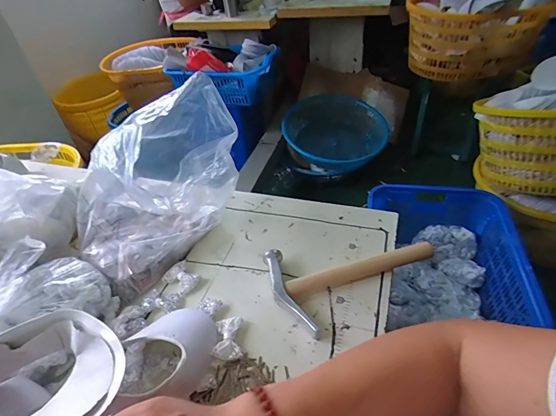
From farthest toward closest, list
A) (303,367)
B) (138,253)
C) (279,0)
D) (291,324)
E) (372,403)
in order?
(279,0)
(138,253)
(291,324)
(303,367)
(372,403)

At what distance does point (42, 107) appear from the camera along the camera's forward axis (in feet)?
6.107

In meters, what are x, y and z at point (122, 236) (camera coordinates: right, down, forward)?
(-0.247, 0.045, 0.551)

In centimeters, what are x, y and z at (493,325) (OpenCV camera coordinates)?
(19.2, 10.5, 30.7)

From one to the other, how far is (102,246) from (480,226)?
1223mm

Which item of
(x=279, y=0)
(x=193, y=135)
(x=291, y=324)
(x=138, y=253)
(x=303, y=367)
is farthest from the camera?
(x=279, y=0)

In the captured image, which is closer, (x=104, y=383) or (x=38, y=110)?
(x=104, y=383)

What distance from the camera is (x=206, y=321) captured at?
443mm

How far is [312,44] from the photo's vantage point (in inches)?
73.18

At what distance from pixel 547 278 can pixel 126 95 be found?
2.199 m

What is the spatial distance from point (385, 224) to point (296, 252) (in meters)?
0.154

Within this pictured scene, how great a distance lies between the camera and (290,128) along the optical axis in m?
1.966

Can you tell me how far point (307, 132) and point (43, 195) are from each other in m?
1.493

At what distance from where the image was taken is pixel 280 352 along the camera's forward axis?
42.6cm

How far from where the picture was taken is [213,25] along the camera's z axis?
1783mm

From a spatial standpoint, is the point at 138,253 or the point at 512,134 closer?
the point at 138,253

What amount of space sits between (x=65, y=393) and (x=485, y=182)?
148.3 cm

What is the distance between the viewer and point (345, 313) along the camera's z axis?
0.453 meters

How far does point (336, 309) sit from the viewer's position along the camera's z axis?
18.12 inches

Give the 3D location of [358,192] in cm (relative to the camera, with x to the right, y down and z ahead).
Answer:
(43.3, -8.4, 186.2)

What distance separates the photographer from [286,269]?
20.57 inches

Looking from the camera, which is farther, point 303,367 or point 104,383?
point 303,367

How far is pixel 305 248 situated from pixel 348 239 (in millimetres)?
70
